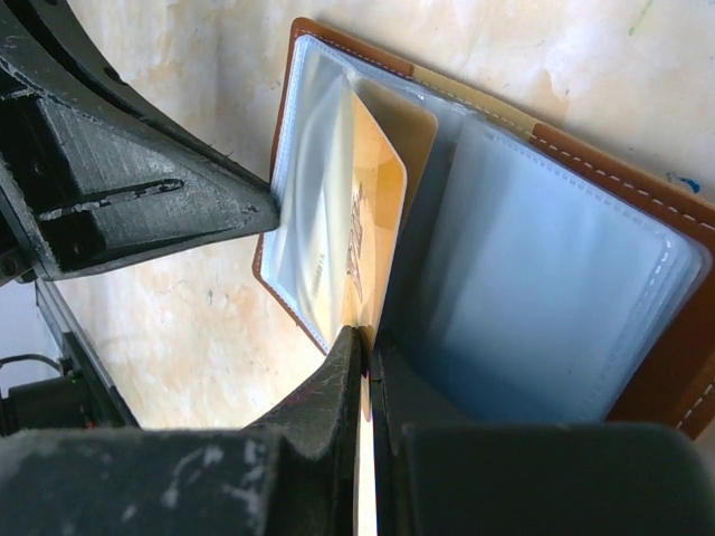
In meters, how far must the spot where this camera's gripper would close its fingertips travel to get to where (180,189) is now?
0.09

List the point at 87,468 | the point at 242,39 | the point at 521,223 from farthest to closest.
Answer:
the point at 242,39 → the point at 521,223 → the point at 87,468

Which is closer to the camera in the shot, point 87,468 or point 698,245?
point 87,468

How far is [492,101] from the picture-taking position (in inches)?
4.58

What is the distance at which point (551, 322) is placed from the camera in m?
0.10

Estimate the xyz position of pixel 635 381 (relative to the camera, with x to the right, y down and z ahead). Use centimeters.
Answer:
(5.7, 2.3, 9.5)

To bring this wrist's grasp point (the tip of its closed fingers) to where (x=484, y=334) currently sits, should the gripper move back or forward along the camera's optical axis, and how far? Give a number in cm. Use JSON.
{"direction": "back", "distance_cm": 3.4}

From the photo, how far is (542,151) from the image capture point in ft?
0.34

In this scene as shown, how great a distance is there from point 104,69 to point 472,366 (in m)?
0.17

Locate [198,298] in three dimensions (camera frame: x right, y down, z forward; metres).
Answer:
(-0.088, 0.017, 0.273)

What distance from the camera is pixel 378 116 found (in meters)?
0.13

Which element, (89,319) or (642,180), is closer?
(642,180)

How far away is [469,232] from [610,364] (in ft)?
0.14

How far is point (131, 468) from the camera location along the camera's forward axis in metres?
0.03

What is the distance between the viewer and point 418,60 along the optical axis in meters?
0.13

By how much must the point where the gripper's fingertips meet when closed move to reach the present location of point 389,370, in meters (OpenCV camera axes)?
(0.002, 0.001, -0.041)

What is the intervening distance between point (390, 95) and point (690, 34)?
66mm

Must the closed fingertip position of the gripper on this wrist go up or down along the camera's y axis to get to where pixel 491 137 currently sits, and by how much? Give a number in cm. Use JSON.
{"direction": "up", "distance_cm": 5.1}

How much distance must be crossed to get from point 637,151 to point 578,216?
1.8 cm

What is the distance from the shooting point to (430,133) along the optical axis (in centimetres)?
11.7

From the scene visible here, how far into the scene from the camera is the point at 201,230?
18.2cm

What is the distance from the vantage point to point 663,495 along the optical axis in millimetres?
30

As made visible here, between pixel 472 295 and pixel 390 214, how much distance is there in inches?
1.10

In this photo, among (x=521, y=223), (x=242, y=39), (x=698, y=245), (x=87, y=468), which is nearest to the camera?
(x=87, y=468)

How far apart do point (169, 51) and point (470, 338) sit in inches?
9.26

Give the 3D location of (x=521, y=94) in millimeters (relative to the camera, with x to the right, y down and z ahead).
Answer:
(39, -41, 111)

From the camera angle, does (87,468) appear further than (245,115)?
No
